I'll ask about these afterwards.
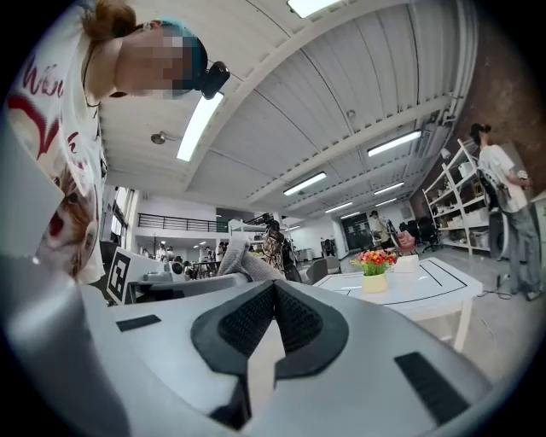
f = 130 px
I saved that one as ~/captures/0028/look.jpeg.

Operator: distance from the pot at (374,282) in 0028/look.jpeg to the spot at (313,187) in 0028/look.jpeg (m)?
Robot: 4.10
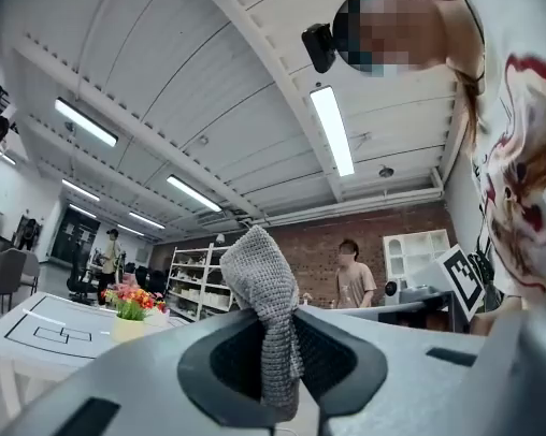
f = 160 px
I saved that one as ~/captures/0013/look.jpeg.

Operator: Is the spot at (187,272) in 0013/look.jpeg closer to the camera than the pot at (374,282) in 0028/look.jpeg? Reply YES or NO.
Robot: NO
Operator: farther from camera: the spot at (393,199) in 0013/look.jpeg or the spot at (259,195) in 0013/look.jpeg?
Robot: spot at (259,195) in 0013/look.jpeg
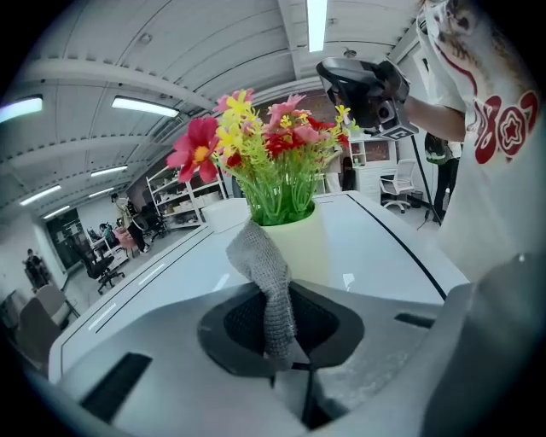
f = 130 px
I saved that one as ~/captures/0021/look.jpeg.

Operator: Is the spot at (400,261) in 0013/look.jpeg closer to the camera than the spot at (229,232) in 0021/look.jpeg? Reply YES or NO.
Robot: NO
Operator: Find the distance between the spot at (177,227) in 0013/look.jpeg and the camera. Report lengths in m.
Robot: 5.66
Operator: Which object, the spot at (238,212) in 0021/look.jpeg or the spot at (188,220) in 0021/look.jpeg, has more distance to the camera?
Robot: spot at (188,220) in 0021/look.jpeg
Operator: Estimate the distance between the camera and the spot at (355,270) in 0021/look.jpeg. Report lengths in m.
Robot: 0.14
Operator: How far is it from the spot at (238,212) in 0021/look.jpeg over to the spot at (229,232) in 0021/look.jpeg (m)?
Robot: 0.07
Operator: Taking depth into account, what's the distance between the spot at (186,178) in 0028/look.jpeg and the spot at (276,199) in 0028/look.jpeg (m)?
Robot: 3.11
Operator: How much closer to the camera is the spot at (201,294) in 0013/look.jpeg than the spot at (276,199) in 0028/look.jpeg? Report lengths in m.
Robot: 1.37
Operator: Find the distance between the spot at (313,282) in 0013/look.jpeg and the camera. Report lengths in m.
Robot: 2.94
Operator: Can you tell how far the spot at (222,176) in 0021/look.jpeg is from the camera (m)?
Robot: 2.72
